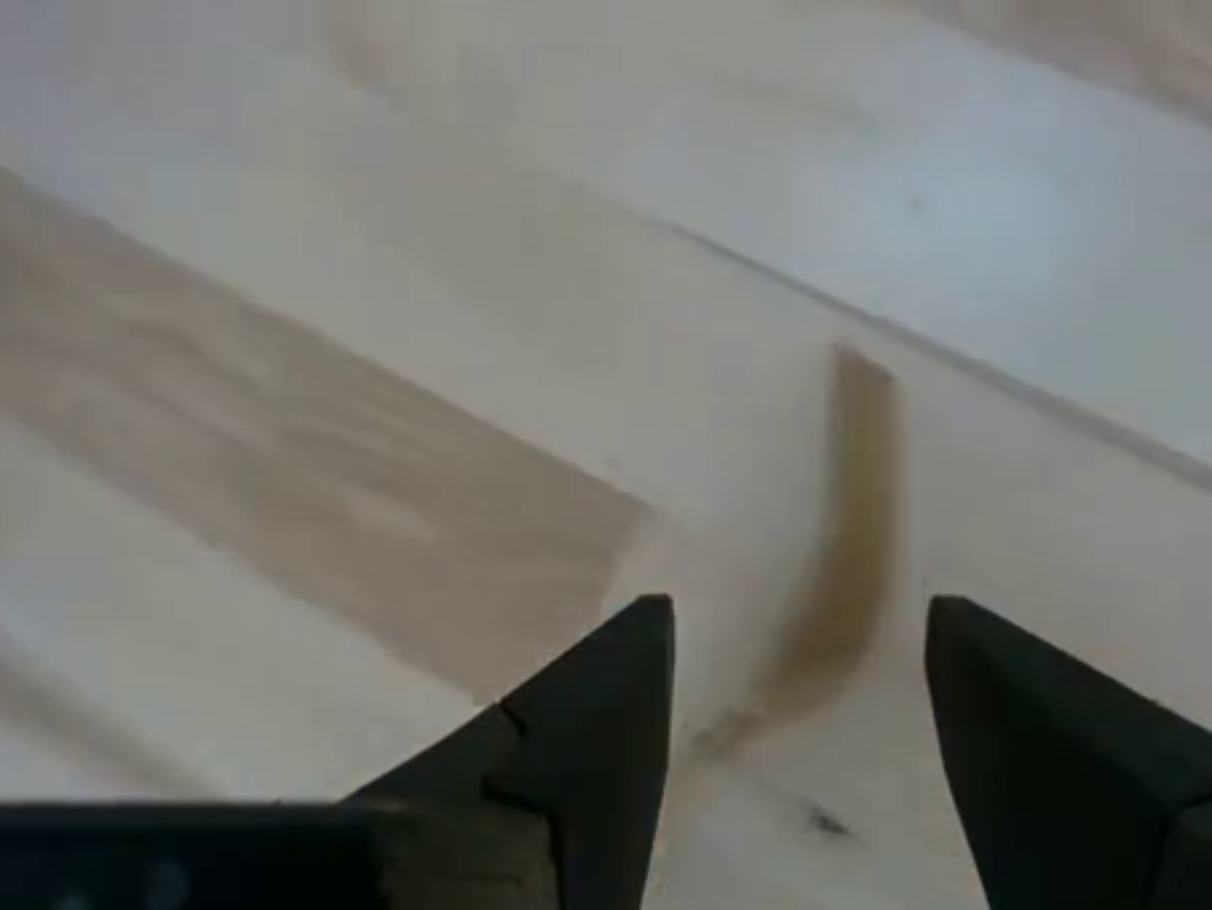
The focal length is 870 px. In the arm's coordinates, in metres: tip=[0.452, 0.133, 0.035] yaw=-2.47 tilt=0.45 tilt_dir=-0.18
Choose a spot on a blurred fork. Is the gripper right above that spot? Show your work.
Blurred fork: at (844, 536)
Going straight down, the gripper lands at: (853, 595)
Error right in the image ≈ -0.002 m
Error up in the image ≈ 0.009 m
Image right, in the arm's axes = (cos(yaw), sin(yaw)) = (cos(-2.47), sin(-2.47)) = (-0.783, -0.622)
Image up, in the arm's axes = (-sin(yaw), cos(yaw)) = (0.622, -0.783)
Move = error right * image right + error up * image up = -0.002 * (-0.783, -0.622) + 0.009 * (0.622, -0.783) = (0.007, -0.006) m
New position = tip + move = (0.452, 0.133) + (0.007, -0.006) = (0.459, 0.127) m
Length of the move = sqrt(0.007^2 + (-0.006)^2) = 0.009 m
Lined up (within 0.02 m)? 0.009 < 0.02, so yes
